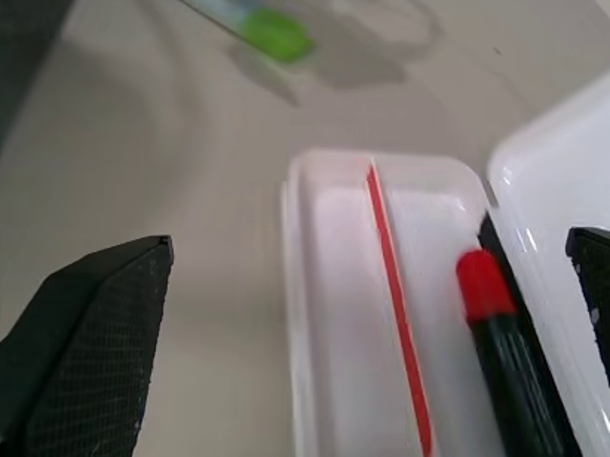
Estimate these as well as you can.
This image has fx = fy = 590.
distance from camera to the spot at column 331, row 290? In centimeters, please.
24.4 cm
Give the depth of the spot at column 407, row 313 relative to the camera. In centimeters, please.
23.9 cm
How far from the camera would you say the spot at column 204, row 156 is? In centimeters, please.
29.5 cm
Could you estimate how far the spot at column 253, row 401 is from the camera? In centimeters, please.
20.7 cm
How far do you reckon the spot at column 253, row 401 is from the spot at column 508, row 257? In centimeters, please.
12.2 cm
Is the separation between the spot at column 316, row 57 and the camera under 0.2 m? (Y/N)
N
